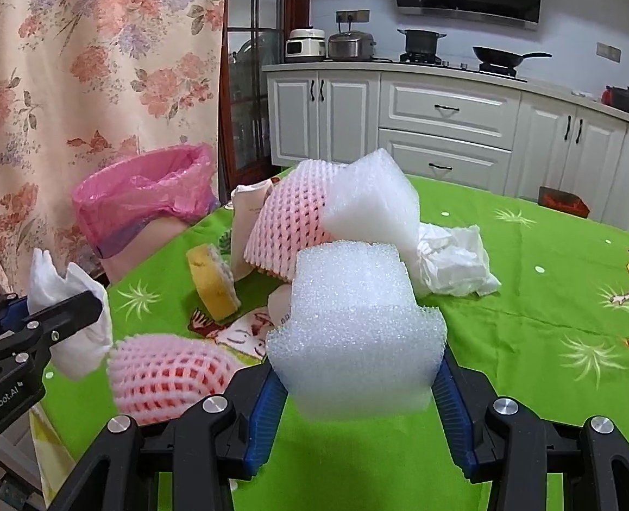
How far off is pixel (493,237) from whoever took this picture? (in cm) 38.2 centimetres
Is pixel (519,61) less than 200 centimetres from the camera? yes
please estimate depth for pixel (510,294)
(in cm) 29.1 centimetres
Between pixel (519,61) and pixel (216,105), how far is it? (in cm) 155.9 centimetres
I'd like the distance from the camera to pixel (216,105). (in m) 0.770 metres
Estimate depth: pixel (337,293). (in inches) 5.4 inches
